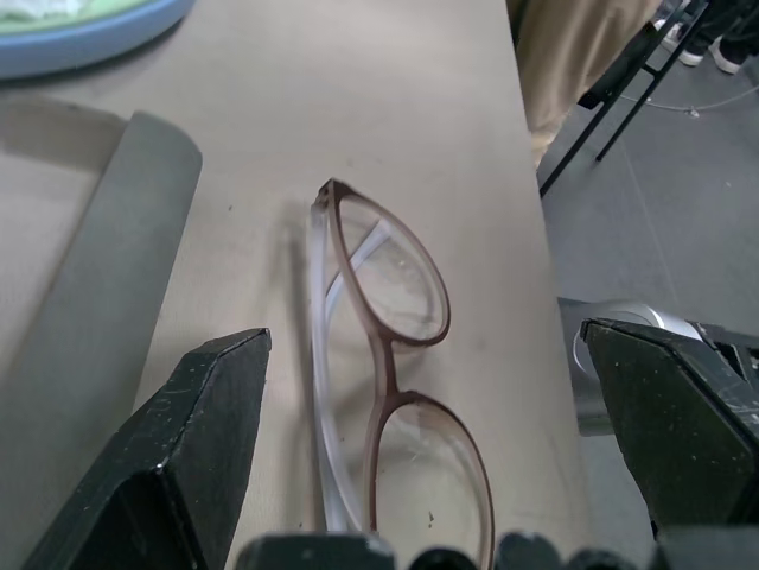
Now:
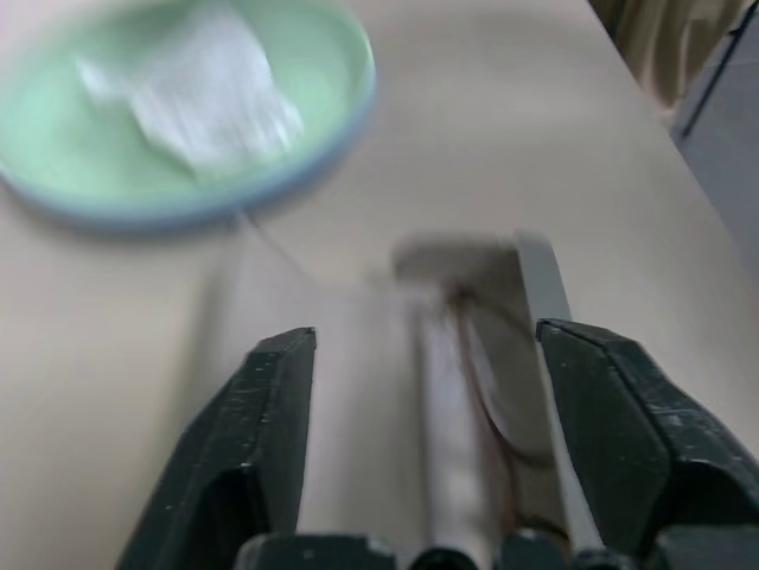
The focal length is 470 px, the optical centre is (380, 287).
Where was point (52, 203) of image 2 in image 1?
out of view
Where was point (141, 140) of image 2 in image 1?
out of view
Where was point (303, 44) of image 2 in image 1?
out of view
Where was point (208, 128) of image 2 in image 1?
out of view
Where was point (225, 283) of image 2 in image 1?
out of view
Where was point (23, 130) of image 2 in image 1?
out of view
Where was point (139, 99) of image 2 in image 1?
out of view
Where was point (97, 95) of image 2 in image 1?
out of view
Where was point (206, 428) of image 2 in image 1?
on the gripper
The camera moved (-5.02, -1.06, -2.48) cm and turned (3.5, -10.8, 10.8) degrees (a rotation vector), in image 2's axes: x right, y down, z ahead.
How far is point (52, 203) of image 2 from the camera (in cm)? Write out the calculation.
Match in image 1: out of view, so can't triangulate
Depth by eye ≈ 21.5 cm
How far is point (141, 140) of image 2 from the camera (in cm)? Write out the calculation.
Match in image 1: out of view, so can't triangulate
Depth by eye ≈ 24.7 cm
